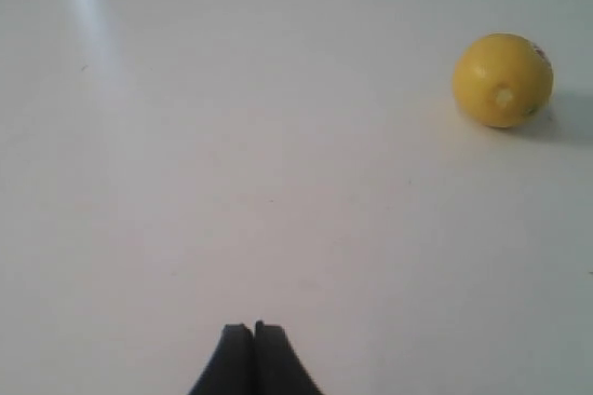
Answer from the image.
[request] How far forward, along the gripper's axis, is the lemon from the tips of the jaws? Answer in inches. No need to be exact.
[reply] 10 inches
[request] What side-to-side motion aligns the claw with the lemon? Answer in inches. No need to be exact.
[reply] right: 6 inches
